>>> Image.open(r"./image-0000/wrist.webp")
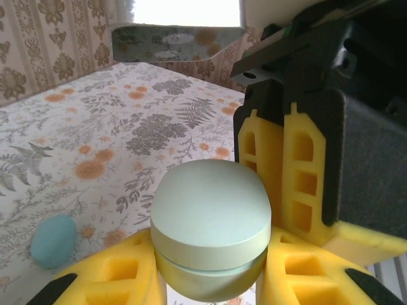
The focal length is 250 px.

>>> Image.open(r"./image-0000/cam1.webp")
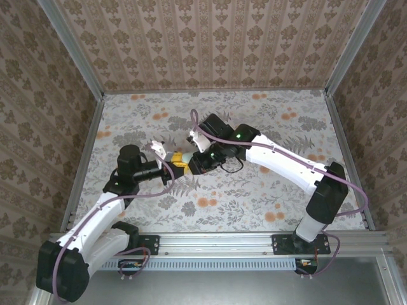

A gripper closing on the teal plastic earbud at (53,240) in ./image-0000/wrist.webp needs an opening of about 0.045 m.
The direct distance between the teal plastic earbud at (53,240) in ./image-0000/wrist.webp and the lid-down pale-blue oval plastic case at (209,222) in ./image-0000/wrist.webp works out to 0.281 m.
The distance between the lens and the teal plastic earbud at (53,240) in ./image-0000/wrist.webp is 0.276 m.
